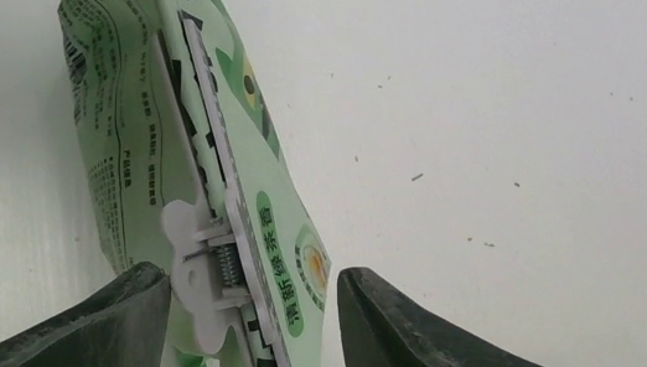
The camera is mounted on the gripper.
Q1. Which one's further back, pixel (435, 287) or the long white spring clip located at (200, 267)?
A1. pixel (435, 287)

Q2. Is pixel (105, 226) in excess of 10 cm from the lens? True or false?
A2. true

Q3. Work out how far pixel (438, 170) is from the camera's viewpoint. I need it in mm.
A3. approximately 423 mm

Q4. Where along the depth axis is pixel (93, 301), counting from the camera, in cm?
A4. approximately 10.7 cm

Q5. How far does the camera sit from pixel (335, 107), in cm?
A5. approximately 40.1 cm

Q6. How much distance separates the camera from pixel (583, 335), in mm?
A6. approximately 437 mm

